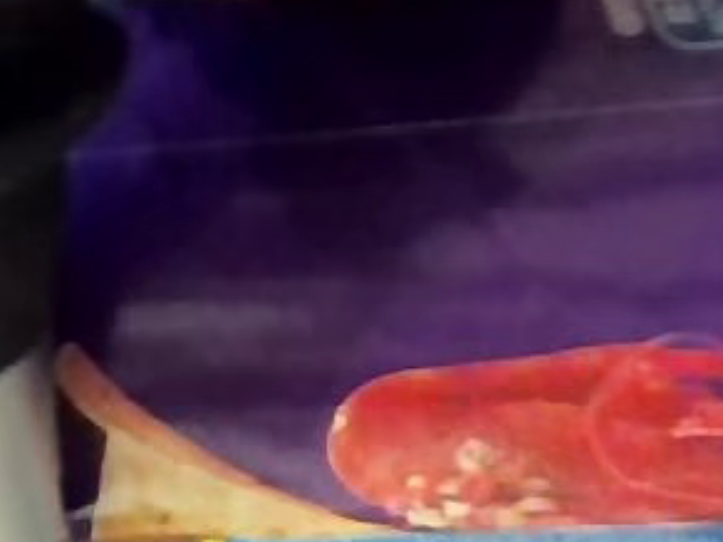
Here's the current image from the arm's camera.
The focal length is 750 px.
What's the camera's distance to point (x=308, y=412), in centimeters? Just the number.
8.6
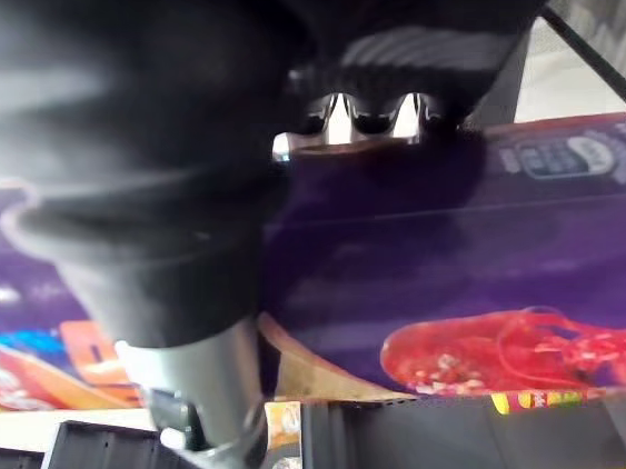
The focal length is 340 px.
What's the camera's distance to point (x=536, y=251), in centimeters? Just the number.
7.5
